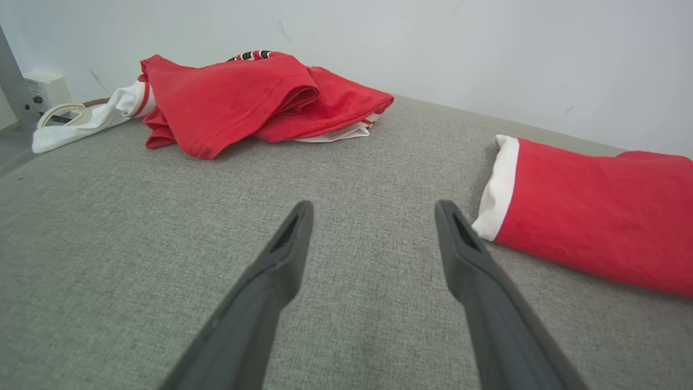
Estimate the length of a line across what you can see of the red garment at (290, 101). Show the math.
Actual size ≈ 19.6 cm
Endpoints: (156, 108), (391, 96)
Size in the image = √((391 − 156)² + (108 − 96)²) = 235 px
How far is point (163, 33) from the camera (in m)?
0.602
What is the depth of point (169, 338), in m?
0.145
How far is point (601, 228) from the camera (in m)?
0.193
